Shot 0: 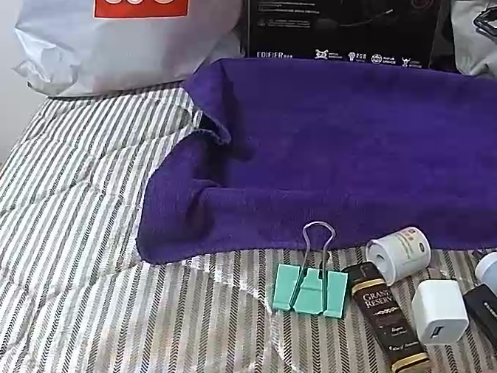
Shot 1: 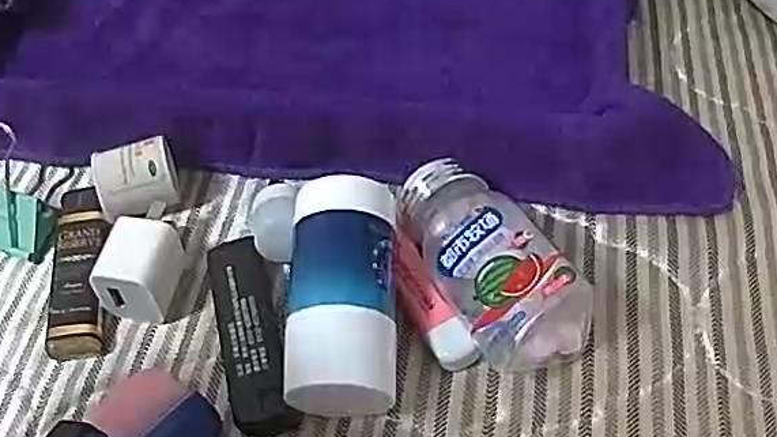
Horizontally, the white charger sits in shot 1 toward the left.
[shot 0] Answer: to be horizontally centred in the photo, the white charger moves left.
